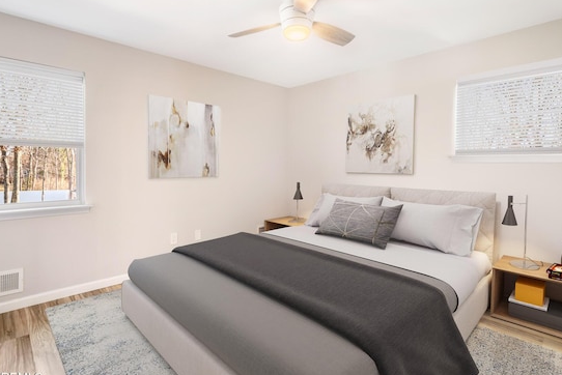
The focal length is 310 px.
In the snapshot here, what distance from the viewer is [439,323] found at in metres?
1.68

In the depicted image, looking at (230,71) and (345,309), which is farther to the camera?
(230,71)

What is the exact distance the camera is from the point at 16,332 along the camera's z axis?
2.26 metres

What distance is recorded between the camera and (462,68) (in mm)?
3039

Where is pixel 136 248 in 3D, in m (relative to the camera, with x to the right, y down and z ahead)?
(-1.54, 0.64, 3.28)

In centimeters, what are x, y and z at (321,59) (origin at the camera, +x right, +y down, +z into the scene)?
(45, -143, 344)

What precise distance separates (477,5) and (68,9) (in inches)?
123

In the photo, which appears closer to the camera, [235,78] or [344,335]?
[344,335]

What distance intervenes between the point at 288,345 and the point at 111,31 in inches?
116

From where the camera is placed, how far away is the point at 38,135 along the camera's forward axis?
2.62 meters

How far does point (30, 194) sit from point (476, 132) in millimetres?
4138

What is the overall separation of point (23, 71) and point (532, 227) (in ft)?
14.8

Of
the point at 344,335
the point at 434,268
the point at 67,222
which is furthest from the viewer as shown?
the point at 67,222

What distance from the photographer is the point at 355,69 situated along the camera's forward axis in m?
3.81

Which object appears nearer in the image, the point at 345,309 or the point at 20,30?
the point at 345,309

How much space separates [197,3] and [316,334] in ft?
7.63

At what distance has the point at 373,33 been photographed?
9.14 feet

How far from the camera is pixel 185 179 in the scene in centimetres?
363

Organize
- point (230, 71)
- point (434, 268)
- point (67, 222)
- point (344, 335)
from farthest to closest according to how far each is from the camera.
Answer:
point (230, 71) → point (67, 222) → point (434, 268) → point (344, 335)

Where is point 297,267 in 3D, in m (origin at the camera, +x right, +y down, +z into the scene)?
(0.10, 0.53, 2.09)

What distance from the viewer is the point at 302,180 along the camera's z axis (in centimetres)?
454

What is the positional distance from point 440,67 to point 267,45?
177 cm

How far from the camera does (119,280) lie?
10.4 feet
